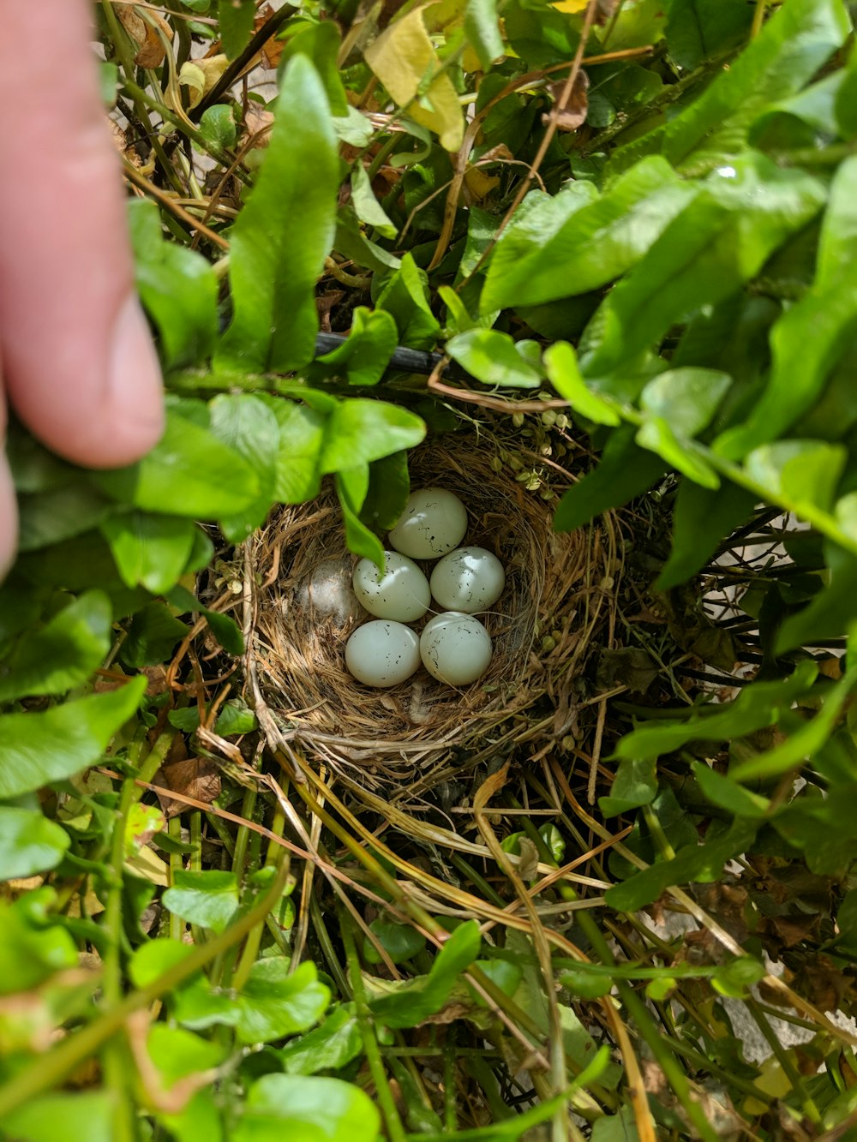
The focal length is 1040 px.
Prompt: Give me the range from the camera to the clutch of eggs at (x=414, y=595).
Response: about 242 mm

Prompt: Say the depth of the white egg at (x=430, y=524).
Response: about 236 mm

Prompt: does the spot at pixel (x=636, y=554) sit further than 440 mm away from the lens
Yes or no?
Response: no

